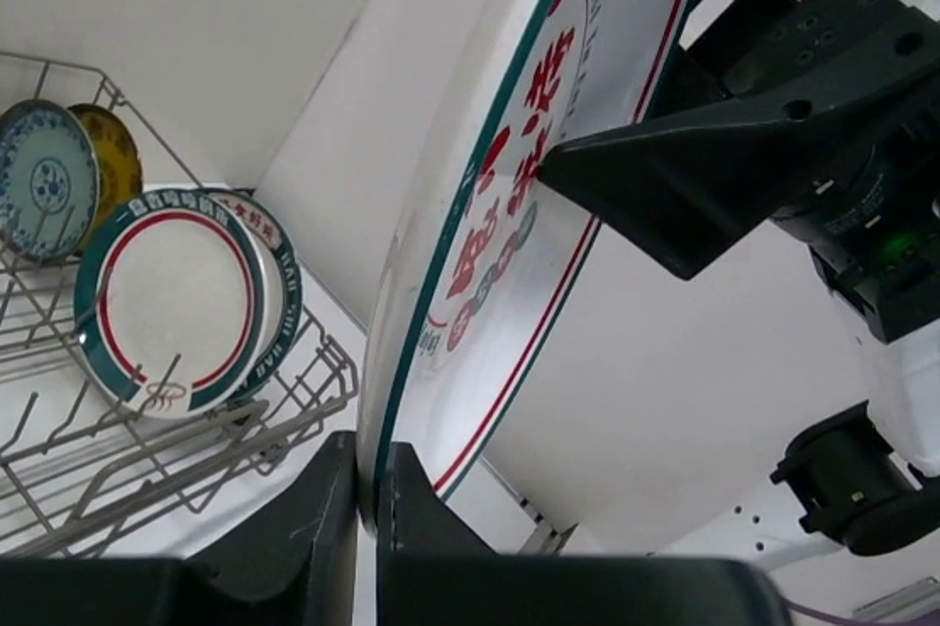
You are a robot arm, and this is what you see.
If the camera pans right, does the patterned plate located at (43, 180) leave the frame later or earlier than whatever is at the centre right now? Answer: earlier
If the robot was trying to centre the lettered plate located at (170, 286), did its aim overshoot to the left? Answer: no
